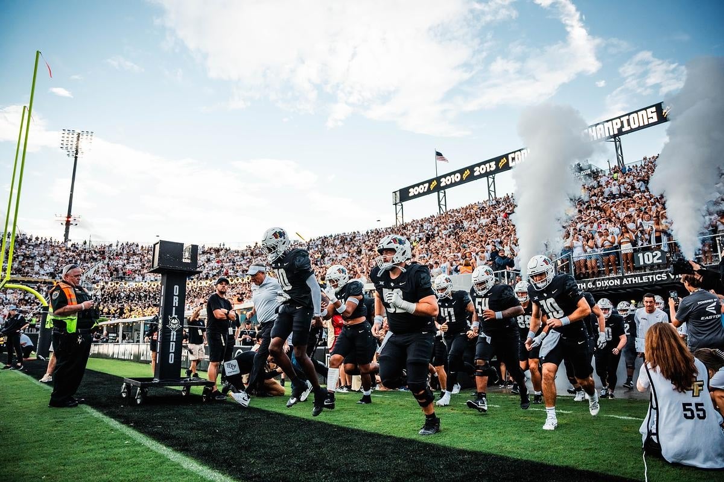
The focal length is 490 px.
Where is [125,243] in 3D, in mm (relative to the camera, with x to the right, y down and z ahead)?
(-21727, 250, 45031)

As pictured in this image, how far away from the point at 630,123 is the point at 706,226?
14403 millimetres

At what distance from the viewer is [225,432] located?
5430 millimetres

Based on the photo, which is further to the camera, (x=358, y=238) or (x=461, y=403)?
(x=358, y=238)

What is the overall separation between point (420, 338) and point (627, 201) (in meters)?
17.2

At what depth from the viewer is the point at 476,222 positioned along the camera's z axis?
29.7 meters

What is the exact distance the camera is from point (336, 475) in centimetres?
380

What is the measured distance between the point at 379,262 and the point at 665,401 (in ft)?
11.5

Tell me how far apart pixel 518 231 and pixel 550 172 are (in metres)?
3.71

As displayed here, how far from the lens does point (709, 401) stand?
13.2ft

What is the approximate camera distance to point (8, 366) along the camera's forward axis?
1466 cm

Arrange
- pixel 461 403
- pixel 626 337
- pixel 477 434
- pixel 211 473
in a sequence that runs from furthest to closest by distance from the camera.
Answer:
1. pixel 626 337
2. pixel 461 403
3. pixel 477 434
4. pixel 211 473

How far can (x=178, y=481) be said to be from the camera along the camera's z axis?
11.9 ft

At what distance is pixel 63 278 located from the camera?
7.35 metres

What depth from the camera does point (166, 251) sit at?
8344mm

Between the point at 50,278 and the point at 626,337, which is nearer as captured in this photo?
the point at 626,337

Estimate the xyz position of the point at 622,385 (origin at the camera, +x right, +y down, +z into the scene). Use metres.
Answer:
(5.71, 3.16, 10.71)

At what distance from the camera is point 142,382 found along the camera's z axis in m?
7.48

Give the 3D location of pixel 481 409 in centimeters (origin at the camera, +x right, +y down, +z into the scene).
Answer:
(177, 251, 728)

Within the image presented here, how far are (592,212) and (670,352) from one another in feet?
60.8

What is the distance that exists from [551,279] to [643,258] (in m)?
9.47

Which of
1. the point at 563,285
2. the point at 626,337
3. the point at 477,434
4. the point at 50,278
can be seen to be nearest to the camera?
the point at 477,434
